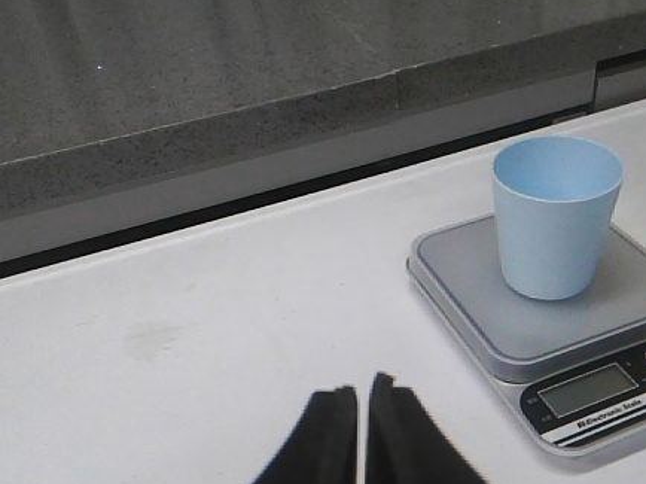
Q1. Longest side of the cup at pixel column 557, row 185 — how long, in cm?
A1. about 10.0 cm

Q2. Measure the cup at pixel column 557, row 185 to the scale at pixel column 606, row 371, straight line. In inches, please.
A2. about 4.7 in

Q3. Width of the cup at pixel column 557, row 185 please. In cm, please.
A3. about 6.4 cm

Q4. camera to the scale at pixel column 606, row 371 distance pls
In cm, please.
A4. about 43.0 cm

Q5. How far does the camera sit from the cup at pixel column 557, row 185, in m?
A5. about 0.462 m

